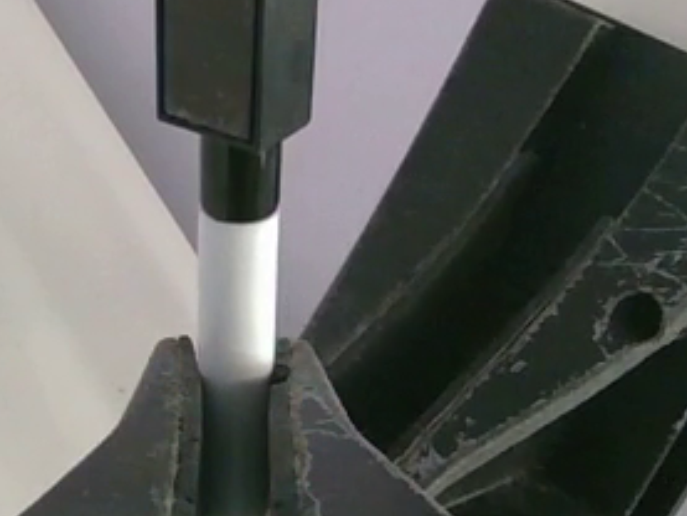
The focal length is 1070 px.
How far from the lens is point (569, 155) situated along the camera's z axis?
18.6cm

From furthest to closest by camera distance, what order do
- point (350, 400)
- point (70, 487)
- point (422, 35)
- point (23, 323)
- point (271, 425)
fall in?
1. point (422, 35)
2. point (23, 323)
3. point (350, 400)
4. point (271, 425)
5. point (70, 487)

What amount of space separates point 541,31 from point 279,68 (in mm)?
95

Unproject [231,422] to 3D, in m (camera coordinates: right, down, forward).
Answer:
(-0.013, 0.019, 0.124)

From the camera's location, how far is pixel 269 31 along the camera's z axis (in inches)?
3.98

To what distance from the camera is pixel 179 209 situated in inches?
30.08

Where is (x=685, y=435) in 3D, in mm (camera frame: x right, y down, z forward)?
(62, 32, 200)

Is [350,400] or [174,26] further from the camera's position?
[350,400]

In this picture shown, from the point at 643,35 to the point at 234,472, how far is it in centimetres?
10.9

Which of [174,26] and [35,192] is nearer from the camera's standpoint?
[174,26]

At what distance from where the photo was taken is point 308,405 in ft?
0.388

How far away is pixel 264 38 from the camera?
0.330ft

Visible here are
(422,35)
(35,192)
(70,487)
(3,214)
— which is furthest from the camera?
(422,35)

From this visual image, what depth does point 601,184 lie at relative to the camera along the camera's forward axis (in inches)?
7.20

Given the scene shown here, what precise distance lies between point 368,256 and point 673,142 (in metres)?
0.053

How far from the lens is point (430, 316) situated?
179 millimetres

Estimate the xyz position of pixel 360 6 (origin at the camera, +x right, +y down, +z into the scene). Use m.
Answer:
(0.011, -0.172, 0.730)

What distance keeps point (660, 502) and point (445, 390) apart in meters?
0.060

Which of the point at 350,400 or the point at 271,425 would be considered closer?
the point at 271,425

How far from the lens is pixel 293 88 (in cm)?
10.7

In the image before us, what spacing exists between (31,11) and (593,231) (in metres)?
0.646

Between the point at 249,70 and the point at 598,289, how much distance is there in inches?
3.41

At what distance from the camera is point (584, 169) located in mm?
184
